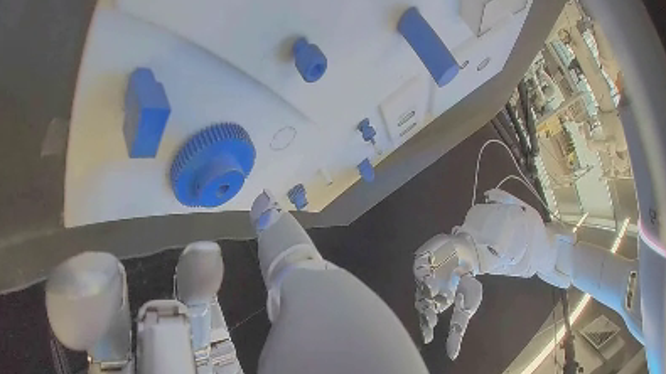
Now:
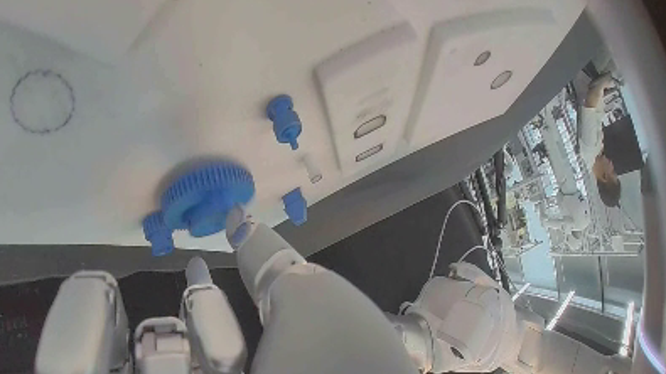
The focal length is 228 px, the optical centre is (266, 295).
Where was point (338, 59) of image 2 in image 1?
[388, 99]
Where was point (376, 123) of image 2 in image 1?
[410, 115]
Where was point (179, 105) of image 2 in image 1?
[326, 133]
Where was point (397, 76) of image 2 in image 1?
[416, 93]
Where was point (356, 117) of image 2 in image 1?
[398, 117]
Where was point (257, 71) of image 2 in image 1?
[356, 114]
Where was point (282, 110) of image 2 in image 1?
[366, 126]
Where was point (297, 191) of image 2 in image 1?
[366, 160]
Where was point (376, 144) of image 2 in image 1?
[411, 124]
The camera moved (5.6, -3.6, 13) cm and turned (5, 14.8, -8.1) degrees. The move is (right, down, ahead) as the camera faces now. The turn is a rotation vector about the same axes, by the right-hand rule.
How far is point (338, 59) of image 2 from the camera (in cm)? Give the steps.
Match in image 1: (388, 99)
Lens distortion: too large to triangulate
Estimated depth ≈ 7.8 cm
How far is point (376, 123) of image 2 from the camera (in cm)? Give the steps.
Match in image 1: (410, 115)
Lens distortion: too large to triangulate
Estimated depth ≈ 12.6 cm
